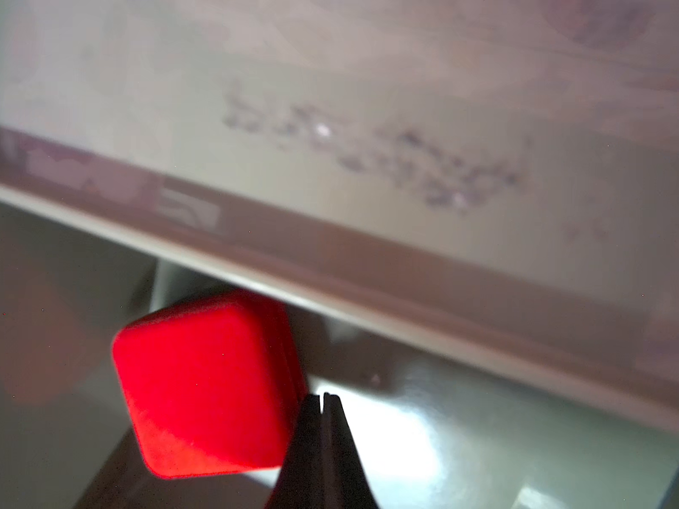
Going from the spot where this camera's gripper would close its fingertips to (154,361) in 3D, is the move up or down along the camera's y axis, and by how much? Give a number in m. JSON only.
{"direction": "up", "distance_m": 0.018}

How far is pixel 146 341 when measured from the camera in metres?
0.085

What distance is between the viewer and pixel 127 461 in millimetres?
126

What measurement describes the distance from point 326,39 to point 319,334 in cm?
8.9

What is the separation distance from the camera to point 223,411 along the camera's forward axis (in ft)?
0.277

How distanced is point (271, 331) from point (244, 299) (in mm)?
13

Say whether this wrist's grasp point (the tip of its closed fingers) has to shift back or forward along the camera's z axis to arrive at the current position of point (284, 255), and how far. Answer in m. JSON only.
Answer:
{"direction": "back", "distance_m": 0.052}

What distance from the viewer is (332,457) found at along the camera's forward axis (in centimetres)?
6.8

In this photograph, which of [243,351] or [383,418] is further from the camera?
[383,418]

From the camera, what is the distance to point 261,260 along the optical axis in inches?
1.63

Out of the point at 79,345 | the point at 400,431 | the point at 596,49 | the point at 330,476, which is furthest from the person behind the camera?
the point at 400,431

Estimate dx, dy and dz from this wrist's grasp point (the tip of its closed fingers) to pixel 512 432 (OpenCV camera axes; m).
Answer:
(0.064, 0.008, 0.008)

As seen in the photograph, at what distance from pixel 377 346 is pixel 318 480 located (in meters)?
0.050

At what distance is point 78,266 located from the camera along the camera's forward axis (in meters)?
0.080

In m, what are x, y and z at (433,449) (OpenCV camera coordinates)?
(0.035, 0.067, 0.109)

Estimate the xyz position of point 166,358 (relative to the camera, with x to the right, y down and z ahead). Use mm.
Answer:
(-53, 30, 85)

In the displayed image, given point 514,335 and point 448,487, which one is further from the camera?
point 448,487

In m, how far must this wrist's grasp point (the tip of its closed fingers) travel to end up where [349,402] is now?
0.018

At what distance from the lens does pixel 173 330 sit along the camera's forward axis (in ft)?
0.274

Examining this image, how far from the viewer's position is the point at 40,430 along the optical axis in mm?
83

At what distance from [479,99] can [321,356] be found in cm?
9.4

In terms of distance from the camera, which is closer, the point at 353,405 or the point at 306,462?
the point at 306,462

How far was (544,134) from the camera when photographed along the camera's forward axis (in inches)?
1.52

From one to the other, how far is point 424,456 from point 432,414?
0.016 meters

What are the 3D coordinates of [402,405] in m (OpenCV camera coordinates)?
(0.023, 0.052, 0.108)

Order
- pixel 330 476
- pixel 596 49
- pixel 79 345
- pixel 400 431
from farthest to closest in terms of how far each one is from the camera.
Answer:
1. pixel 400 431
2. pixel 79 345
3. pixel 330 476
4. pixel 596 49

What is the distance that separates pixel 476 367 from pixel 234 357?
81 mm
